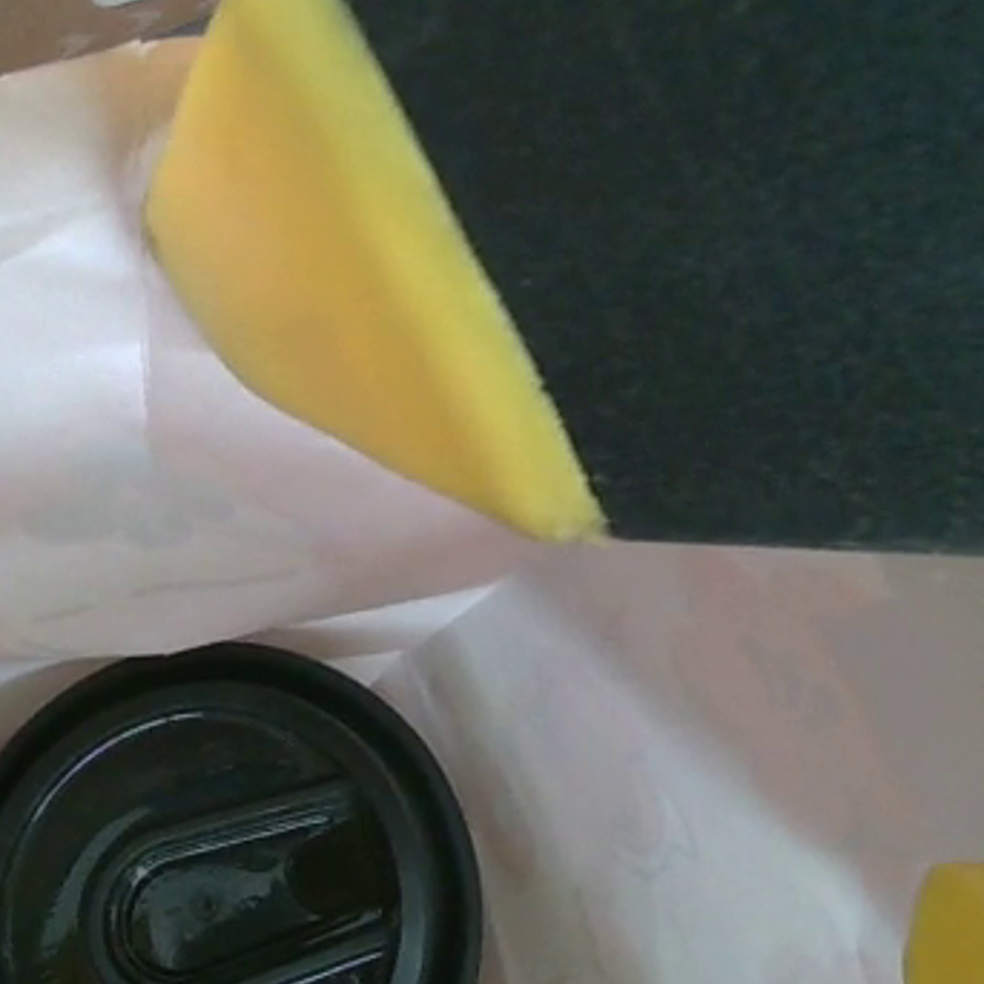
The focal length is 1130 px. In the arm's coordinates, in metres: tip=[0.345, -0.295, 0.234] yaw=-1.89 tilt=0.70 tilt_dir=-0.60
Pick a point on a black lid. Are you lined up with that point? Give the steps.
Black lid: pixel (219, 798)
Going straight down, the gripper lands at: (327, 847)
Error right in the image ≈ -0.015 m
Error up in the image ≈ 0.008 m
Image right, in the arm's axes = (cos(yaw), sin(yaw)) = (cos(-1.89), sin(-1.89)) = (-0.314, -0.949)
Image up, in the arm's axes = (-sin(yaw), cos(yaw)) = (0.949, -0.314)
Move = error right · image right + error up · image up = -0.015 · (-0.314, -0.949) + 0.008 · (0.949, -0.314) = (0.012, 0.012) m
Goal = tip + move = (0.345, -0.295) + (0.012, 0.012) = (0.357, -0.283) m
Length of the move = √(0.012² + 0.012²) = 0.017 m
Lined up (within 0.02 m)? 0.017 < 0.02, so yes
